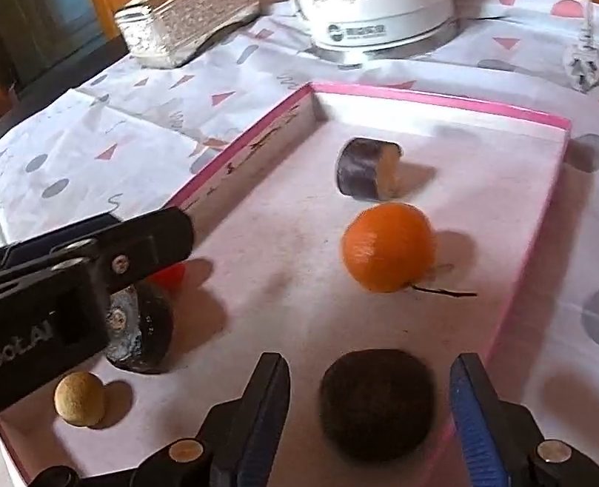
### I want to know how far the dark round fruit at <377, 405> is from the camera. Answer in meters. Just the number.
0.143

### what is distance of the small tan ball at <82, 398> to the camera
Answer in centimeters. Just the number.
18.7

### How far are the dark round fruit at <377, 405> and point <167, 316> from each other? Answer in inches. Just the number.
4.3

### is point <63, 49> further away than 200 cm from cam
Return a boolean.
true

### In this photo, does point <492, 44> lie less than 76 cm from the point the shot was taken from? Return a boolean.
true

